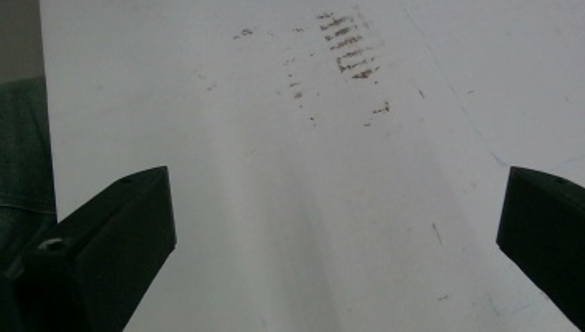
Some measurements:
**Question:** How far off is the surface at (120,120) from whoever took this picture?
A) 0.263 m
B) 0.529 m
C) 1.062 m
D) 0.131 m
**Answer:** A

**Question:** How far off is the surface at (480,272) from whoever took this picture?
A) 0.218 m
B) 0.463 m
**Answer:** A

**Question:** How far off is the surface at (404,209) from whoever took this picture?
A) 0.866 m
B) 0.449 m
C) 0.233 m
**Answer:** C

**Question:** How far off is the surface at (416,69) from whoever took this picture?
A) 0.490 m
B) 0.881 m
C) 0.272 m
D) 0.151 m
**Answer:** C

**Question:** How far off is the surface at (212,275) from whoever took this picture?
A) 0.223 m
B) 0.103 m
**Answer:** A

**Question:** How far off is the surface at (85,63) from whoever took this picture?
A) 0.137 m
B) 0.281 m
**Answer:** B

